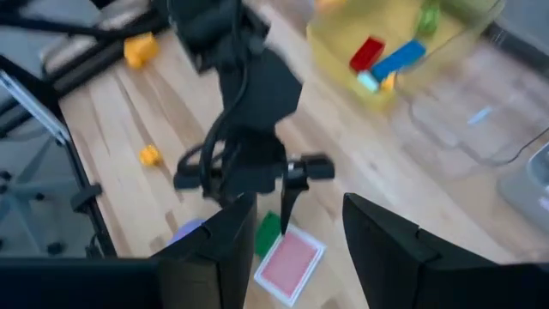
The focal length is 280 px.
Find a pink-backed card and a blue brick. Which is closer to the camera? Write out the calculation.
Pink-backed card: pixel (294, 254), depth ≈ 39.2 cm
Blue brick: pixel (403, 58), depth ≈ 47.4 cm
Comparison: 39.2 < 47.4
Closer: pink-backed card
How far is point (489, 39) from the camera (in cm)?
47.2
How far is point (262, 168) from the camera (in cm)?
26.4
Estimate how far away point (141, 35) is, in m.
0.604
